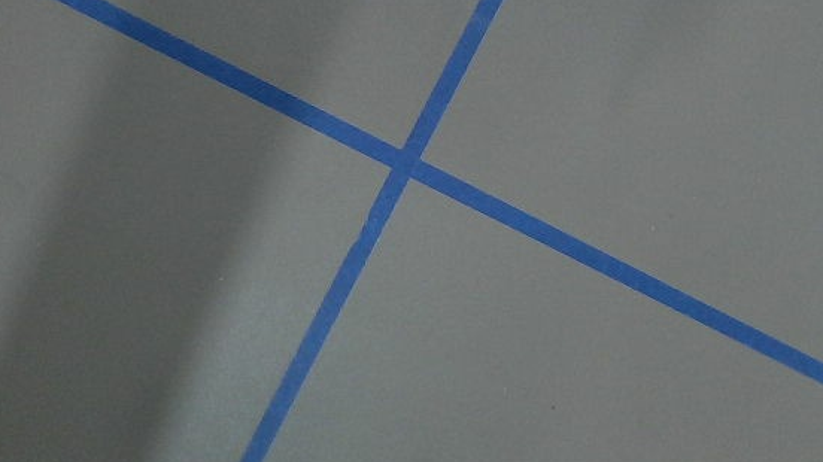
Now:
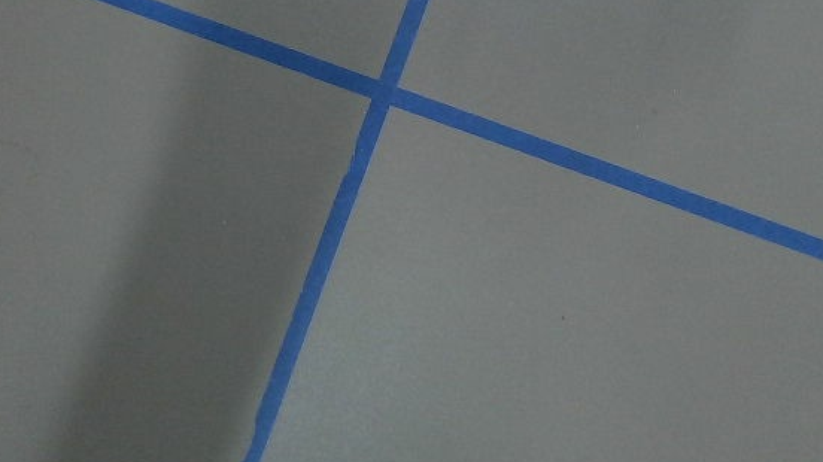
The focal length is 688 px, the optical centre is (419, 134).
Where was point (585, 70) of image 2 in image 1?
[610, 166]
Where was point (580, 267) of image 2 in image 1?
[577, 359]
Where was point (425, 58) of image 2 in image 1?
[452, 134]
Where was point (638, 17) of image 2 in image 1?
[671, 119]
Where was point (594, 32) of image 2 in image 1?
[625, 128]
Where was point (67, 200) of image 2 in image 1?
[53, 237]
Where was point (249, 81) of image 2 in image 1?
[265, 134]
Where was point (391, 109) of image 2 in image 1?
[410, 181]
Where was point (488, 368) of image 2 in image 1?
[473, 449]
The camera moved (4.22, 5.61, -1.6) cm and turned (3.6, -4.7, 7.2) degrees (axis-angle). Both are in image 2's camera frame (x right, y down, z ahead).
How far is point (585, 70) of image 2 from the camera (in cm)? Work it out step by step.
Same point in image 1: (610, 166)
Lens distortion: small
Corrected for the turn = (610, 166) rotated by (-3.6, 4.7, -7.2) degrees = (678, 182)
Shift in y = 182 - 70 = 112 px
Pixels from centre = 182 - 134 = 48 px
Depth = (focal length * move down - pixels from centre * move ahead) / shift = (688 * 5.61 - 48 * (-1.6)) / 112 = (3859.68 - (-76.8)) / 112 = 3936.48 / 112 = 35.1 cm
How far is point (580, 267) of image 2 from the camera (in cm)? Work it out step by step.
Same point in image 1: (577, 359)
Lens distortion: small
Corrected for the turn = (577, 359) rotated by (-3.6, 4.7, -7.2) degrees = (673, 388)
Shift in y = 388 - 267 = 121 px
Pixels from centre = 388 - 134 = 254 px
Depth = (focal length * move down - pixels from centre * move ahead) / shift = (688 * 5.61 - 254 * (-1.6)) / 121 = (3859.68 - (-406.4)) / 121 = 4266.08 / 121 = 35.3 cm
